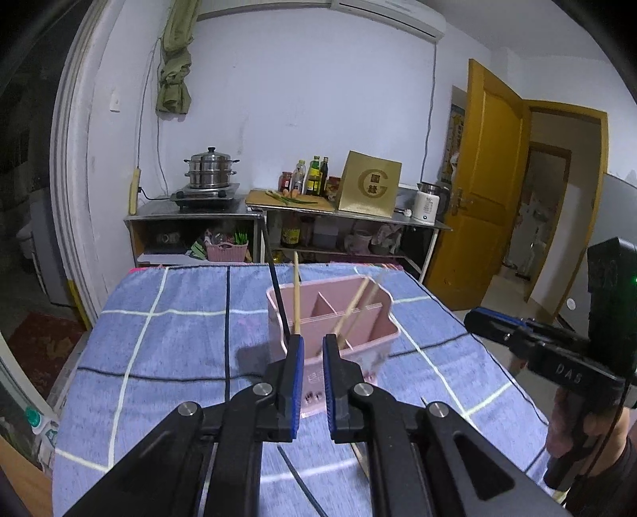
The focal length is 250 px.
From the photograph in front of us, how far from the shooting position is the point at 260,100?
1202 mm

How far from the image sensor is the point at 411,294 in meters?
0.585

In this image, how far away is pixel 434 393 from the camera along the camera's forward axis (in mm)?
321

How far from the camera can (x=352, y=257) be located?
164.8 cm

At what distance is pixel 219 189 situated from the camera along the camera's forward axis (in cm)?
110.9

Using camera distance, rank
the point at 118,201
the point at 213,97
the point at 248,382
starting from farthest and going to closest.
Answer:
the point at 213,97 > the point at 118,201 > the point at 248,382

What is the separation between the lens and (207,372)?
1.015ft

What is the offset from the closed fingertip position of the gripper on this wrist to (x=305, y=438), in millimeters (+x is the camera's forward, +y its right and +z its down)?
(117, -12, 158)

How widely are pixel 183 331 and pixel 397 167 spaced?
46.75 inches

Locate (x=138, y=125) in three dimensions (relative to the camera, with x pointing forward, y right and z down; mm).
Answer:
(828, -917, -791)

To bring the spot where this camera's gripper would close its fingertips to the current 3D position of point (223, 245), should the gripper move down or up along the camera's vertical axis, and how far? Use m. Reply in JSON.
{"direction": "up", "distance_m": 0.201}

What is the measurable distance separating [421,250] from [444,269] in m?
0.234

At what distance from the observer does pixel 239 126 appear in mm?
1260

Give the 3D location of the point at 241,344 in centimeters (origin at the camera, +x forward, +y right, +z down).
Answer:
(37.1, -11.9, 10.7)

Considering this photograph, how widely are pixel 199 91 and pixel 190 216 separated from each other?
907mm

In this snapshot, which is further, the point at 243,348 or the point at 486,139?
the point at 486,139

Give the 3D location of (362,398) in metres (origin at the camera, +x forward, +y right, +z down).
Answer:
(0.073, 0.015, 0.040)

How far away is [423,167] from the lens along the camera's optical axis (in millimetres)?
1572

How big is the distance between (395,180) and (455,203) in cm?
51.3

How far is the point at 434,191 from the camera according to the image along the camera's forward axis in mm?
1219

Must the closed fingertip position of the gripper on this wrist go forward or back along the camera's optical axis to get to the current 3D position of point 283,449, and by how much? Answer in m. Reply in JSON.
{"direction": "forward", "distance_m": 0.102}

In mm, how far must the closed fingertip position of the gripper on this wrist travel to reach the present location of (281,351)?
136

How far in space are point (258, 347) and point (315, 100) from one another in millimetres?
1525

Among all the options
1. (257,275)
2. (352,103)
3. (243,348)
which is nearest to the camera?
(243,348)

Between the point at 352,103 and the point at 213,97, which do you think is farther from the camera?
the point at 352,103

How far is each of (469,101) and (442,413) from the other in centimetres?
174.2

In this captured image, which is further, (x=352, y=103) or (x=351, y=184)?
(x=352, y=103)
